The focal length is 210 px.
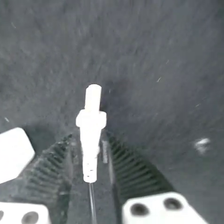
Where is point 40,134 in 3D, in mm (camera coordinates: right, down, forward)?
(-47, 15, 138)

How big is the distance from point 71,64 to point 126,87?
0.04 m

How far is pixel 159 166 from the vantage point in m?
0.15

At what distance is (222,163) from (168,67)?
82 millimetres

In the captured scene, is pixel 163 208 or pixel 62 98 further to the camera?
pixel 62 98

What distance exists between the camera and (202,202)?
16.6 cm

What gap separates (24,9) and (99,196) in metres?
0.13

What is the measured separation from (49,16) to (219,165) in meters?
0.15

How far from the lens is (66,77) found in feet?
0.42

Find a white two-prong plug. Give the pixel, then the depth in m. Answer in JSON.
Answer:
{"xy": [90, 122], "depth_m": 0.117}

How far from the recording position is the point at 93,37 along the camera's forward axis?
0.12 metres

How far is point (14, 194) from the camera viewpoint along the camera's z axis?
0.08m

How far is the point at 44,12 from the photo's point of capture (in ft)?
0.39

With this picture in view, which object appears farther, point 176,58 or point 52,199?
point 176,58

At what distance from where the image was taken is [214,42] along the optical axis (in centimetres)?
13.1

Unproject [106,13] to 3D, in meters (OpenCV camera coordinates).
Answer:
(-0.003, -0.056, 0.121)

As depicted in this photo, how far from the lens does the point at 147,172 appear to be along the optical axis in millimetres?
97

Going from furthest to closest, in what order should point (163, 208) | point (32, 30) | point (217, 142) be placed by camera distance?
point (217, 142) > point (32, 30) > point (163, 208)
